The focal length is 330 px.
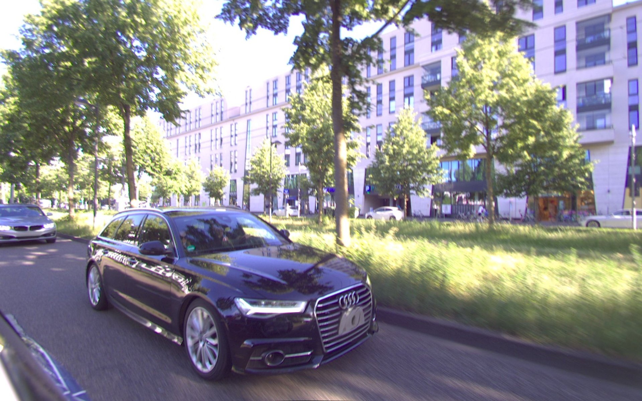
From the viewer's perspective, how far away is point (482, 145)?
15.4 m

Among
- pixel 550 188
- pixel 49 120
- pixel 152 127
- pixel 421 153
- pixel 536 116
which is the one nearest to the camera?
pixel 536 116

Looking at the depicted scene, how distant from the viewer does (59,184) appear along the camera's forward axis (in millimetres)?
65412

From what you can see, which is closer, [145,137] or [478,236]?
[478,236]

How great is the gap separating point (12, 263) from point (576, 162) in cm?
2922

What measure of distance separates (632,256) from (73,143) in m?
26.1

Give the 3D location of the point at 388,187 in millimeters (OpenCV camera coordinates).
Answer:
(6488, -1030, 30018)

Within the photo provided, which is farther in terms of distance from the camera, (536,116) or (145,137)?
(145,137)

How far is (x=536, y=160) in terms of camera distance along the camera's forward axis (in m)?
22.0

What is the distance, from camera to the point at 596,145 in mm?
31378

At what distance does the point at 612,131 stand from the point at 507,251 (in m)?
29.2

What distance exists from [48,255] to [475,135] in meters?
18.1

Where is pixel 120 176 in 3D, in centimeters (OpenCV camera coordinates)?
(-2807, -325, 4802)

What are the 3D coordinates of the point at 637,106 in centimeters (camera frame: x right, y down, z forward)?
(2886, -816, 2999)

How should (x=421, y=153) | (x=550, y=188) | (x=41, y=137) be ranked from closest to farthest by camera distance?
(x=41, y=137)
(x=550, y=188)
(x=421, y=153)

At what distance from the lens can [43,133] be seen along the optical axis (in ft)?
59.2

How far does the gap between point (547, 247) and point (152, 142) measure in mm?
40137

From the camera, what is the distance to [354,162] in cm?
2031

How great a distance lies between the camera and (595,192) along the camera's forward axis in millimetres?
31475

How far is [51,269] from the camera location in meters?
8.06

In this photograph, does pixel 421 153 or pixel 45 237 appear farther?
pixel 421 153

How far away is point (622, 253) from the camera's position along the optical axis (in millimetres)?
10153

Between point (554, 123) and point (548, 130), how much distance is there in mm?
327
